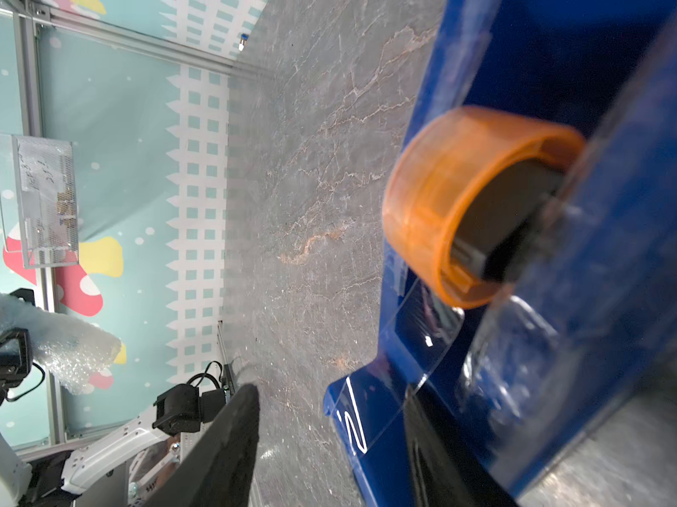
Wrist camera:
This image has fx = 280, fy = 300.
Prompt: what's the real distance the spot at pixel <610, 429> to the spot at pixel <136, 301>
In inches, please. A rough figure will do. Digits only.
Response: 39

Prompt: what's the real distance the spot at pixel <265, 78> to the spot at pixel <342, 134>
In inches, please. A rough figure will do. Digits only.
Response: 11

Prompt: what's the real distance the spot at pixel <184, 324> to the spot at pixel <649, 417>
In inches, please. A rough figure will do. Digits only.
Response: 39

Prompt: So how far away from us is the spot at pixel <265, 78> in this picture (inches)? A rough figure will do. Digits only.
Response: 17

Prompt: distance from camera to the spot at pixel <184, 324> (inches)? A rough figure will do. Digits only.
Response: 35

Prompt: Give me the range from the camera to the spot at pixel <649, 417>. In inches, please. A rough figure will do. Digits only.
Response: 3

